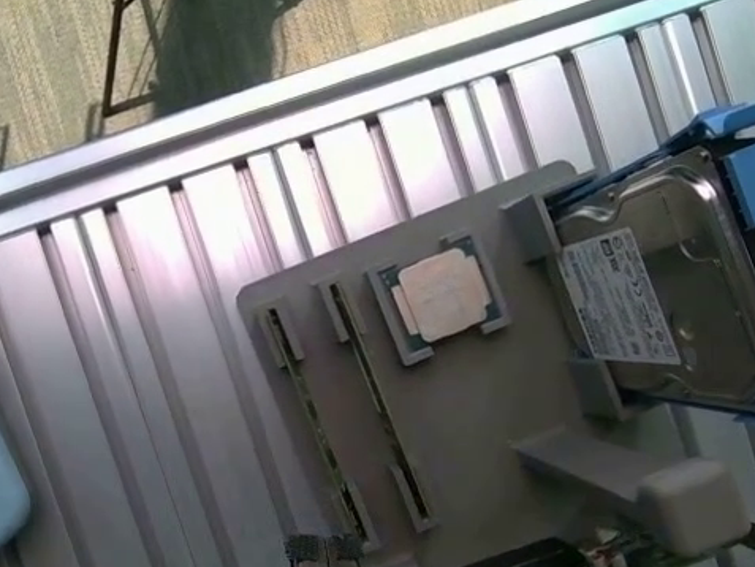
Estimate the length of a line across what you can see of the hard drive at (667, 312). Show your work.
True span: about 9.9 cm
Edge pixels: (622, 180), (699, 404)
Span in pixels = sqrt((699 - 622)^2 + (404 - 180)^2) = 237 px
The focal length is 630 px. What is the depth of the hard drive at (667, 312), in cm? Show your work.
Depth = focal length * true span / span in pixels = 630 * 9.9 / 237 = 26.3 cm
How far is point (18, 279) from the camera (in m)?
0.359
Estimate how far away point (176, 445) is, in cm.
36.1
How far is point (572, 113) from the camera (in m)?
0.360
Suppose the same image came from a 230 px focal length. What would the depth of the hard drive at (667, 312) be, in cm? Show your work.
Depth = focal length * true span / span in pixels = 230 * 9.9 / 237 = 9.6 cm
